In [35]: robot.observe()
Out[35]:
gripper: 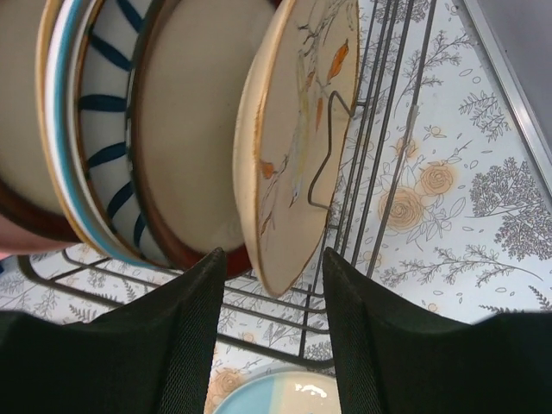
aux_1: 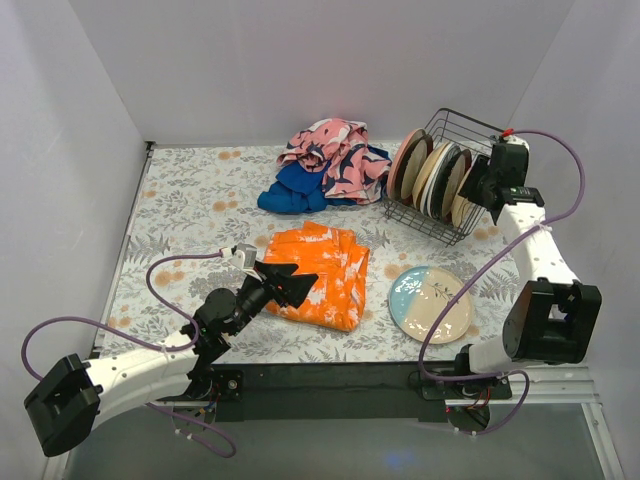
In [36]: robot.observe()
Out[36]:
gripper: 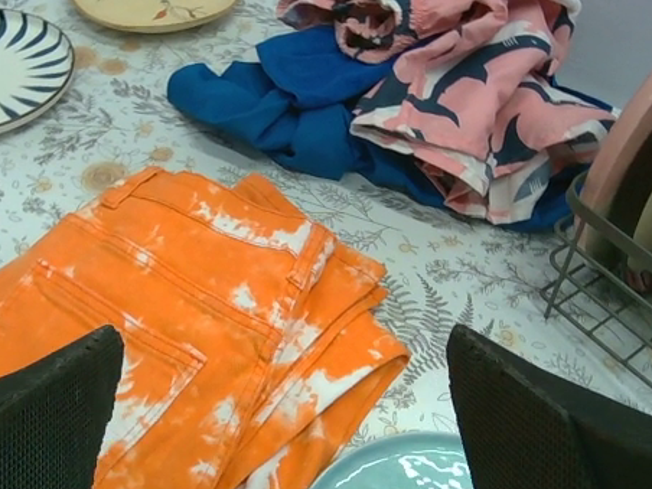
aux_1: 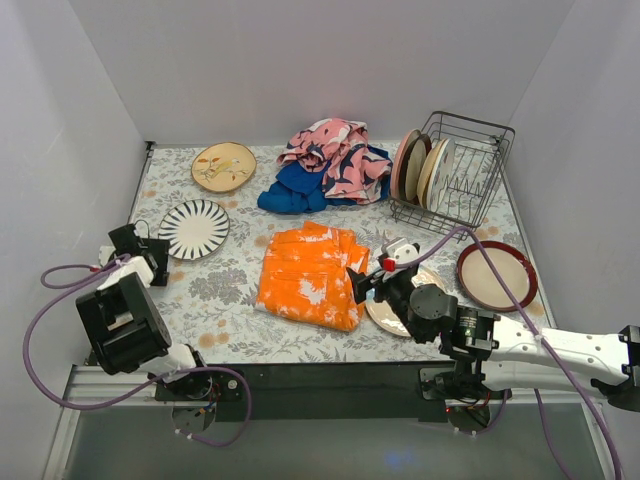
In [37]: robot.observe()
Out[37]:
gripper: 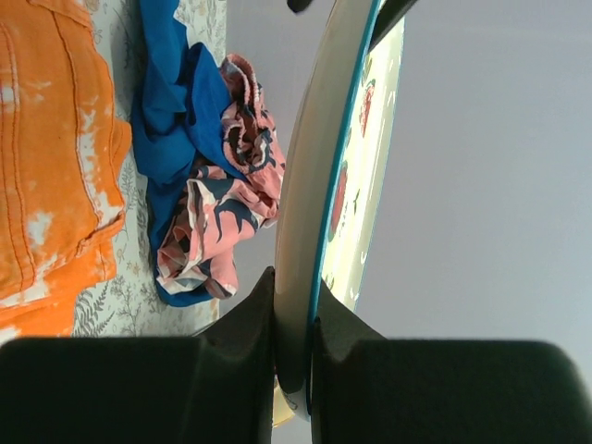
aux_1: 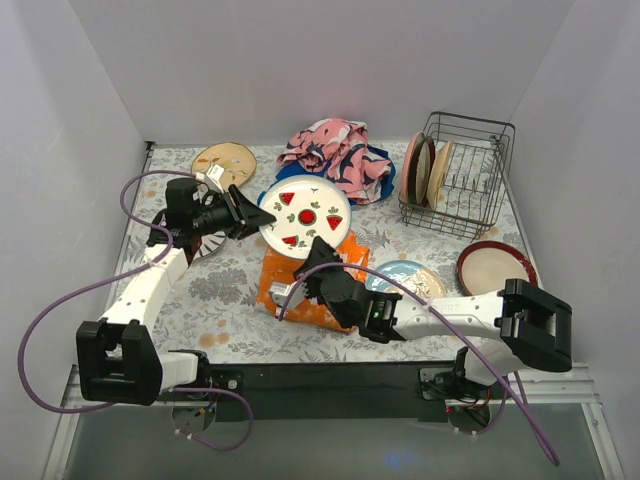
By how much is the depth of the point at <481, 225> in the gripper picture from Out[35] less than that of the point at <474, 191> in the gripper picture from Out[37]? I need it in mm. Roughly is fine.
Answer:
331
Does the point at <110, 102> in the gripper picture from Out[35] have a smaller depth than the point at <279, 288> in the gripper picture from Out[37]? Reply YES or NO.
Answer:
NO
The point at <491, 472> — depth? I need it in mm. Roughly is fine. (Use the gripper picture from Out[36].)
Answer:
117
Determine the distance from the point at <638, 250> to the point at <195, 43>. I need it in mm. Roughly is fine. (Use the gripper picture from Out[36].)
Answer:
482
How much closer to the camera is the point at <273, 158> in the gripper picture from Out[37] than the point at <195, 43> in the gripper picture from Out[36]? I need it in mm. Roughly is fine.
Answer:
112
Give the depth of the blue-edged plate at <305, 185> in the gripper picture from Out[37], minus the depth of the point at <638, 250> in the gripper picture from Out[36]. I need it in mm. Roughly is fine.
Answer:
-265
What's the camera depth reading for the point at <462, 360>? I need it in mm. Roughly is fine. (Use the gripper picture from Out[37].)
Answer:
33
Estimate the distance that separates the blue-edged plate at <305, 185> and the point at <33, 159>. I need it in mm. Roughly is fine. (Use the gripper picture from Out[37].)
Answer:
216
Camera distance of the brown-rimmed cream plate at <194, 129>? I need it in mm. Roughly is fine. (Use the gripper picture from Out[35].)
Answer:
178
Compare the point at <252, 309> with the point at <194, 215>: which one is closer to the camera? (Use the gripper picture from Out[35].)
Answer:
point at <194, 215>
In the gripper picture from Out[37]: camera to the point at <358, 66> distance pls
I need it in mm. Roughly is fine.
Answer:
82
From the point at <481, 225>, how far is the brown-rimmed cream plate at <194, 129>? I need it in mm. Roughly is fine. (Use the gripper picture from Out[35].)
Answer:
257
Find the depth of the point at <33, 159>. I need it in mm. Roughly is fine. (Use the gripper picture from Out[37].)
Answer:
220
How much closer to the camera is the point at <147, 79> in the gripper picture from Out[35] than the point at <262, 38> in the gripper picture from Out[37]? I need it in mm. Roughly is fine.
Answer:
455
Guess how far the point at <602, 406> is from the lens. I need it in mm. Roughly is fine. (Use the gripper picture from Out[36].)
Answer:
94
